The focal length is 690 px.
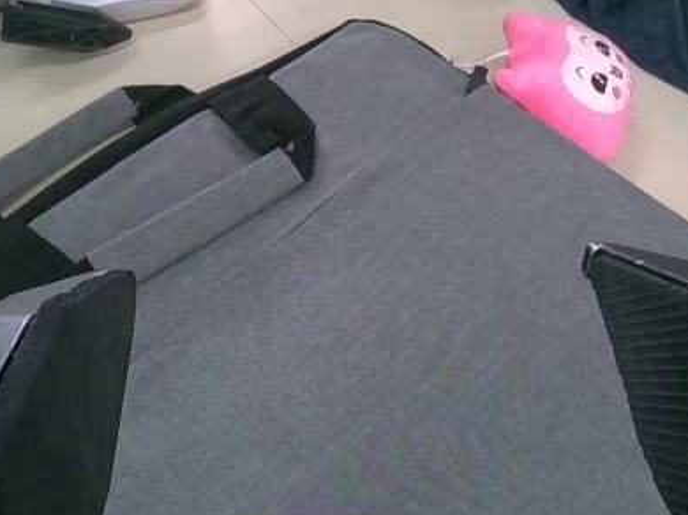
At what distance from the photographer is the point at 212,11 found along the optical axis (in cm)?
45.5

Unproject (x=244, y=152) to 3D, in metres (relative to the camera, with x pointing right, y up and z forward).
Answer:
(-0.047, 0.049, 0.321)

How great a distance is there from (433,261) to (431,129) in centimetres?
8.0

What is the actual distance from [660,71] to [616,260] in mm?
445

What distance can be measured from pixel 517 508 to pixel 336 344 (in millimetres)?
86

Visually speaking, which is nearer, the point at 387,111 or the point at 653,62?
the point at 387,111

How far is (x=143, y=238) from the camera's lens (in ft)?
0.920

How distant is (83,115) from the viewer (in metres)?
0.374

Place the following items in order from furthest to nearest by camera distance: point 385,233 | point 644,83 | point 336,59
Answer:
point 644,83 → point 336,59 → point 385,233

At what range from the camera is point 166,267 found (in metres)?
0.283

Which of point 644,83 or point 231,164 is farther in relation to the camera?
point 644,83

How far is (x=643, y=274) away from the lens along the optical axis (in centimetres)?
9.2

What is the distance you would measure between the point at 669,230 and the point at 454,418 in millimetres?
162

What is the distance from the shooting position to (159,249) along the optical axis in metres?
0.281

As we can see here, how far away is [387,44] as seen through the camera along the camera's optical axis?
390 millimetres

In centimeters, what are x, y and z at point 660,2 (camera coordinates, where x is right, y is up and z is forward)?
(22.1, 17.8, 49.1)

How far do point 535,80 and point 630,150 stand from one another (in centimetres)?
9.2

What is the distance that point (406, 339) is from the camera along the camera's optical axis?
0.278 meters

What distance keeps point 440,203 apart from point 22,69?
26.3 cm

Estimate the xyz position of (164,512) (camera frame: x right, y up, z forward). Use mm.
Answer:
(-60, -85, 233)

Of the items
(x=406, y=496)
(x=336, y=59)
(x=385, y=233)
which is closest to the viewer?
(x=406, y=496)

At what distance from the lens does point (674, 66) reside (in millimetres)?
483
